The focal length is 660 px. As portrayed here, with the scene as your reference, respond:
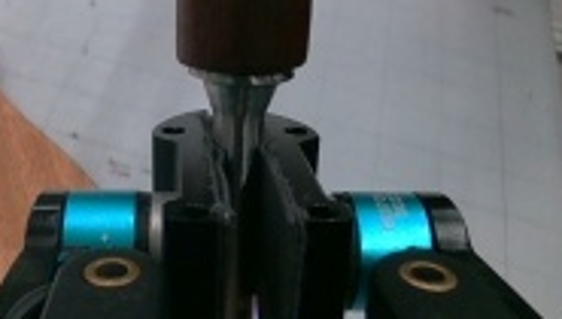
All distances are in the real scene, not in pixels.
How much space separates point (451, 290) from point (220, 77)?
0.125 ft

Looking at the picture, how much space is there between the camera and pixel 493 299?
0.234 feet

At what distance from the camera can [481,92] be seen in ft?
0.945

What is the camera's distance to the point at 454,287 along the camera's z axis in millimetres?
73

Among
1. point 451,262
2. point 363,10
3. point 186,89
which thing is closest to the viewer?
point 451,262

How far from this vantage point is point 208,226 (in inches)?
3.08

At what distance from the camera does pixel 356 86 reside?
0.898ft

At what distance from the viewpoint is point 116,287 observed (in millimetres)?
67

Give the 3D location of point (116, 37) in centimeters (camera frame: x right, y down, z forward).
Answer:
(-6.6, -4.9, 25.9)

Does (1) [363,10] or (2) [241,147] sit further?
(1) [363,10]

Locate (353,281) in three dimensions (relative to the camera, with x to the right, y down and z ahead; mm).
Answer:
(8, 14, 81)

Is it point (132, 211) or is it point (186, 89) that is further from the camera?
point (186, 89)

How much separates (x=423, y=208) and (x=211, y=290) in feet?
0.090

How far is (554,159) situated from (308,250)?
0.221 metres

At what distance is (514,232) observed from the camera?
0.249 meters

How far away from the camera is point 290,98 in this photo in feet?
0.857

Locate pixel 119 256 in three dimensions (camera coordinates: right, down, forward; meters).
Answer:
(-0.018, 0.011, 0.071)

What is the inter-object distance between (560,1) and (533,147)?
4.531 ft

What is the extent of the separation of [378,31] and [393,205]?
0.730 feet

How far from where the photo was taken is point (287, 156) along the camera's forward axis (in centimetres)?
9.4

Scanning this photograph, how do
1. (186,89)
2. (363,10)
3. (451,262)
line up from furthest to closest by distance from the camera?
(363,10) > (186,89) > (451,262)

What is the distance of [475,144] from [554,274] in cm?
5.5
